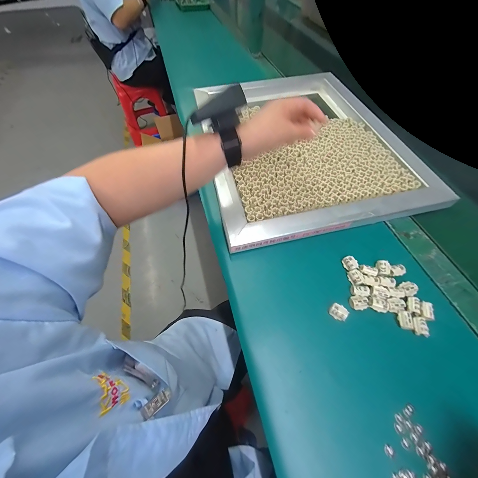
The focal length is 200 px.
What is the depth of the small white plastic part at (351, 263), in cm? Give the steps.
Edge pixels: (347, 256), (352, 270)
True span ≈ 2.4 cm
Apparent span = √((352 − 347)² + (270 − 256)²) = 15 px
Depth = focal length × true span ÷ apparent span = 200 × 2.4 ÷ 15 = 32.0 cm
